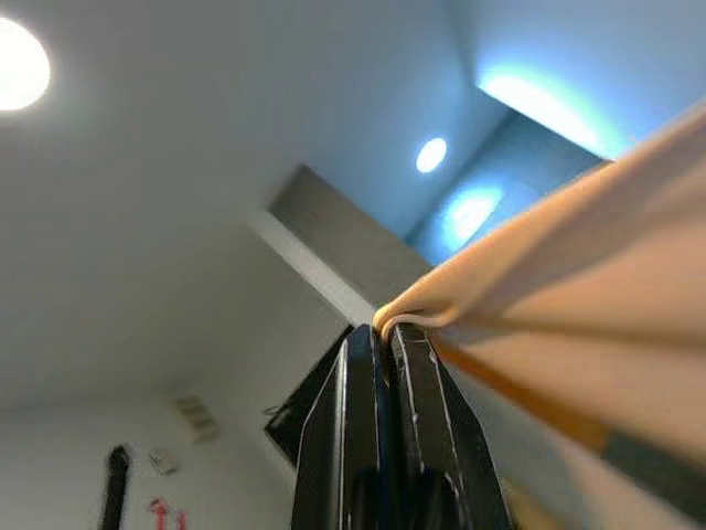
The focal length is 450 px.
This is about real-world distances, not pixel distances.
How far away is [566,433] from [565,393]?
0.034ft

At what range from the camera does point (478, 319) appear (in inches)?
3.89

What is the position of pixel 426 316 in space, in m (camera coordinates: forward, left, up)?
(0.097, -0.016, -0.012)

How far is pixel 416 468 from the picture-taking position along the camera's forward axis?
66 mm

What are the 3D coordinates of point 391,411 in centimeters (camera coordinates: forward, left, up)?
(7.9, -0.6, -2.6)

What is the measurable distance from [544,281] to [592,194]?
0.066 feet

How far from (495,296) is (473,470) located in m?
0.038

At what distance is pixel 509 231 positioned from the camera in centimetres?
9.7

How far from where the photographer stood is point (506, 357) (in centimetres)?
9.9

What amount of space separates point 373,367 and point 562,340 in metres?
0.043

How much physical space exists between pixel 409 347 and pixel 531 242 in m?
0.031

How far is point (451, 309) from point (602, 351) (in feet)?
0.107

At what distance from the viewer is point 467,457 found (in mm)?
68

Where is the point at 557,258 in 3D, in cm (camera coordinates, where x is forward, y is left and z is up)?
(8.9, -4.1, 0.1)

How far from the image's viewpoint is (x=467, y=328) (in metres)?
0.101

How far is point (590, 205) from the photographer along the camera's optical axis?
8.0cm

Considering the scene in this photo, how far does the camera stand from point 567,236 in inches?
3.39

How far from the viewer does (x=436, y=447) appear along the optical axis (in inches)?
2.69
